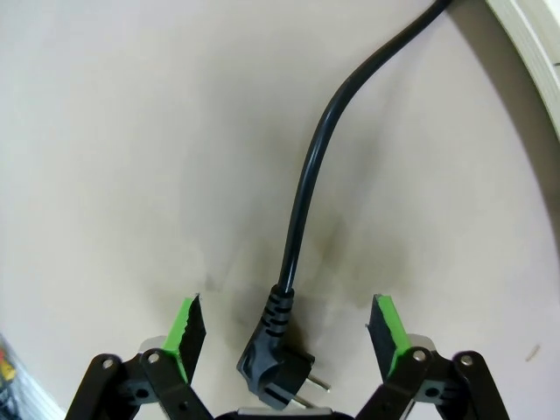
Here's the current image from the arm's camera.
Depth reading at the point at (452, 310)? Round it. ~16 cm
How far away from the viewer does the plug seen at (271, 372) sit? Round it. ~14 cm
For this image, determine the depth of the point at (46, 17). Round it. ~13 cm
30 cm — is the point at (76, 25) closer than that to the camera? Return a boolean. true
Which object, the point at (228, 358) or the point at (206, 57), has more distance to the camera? the point at (228, 358)
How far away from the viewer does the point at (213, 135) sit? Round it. ~15 cm
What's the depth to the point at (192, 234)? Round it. ~16 cm
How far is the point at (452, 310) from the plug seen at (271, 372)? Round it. ~11 cm
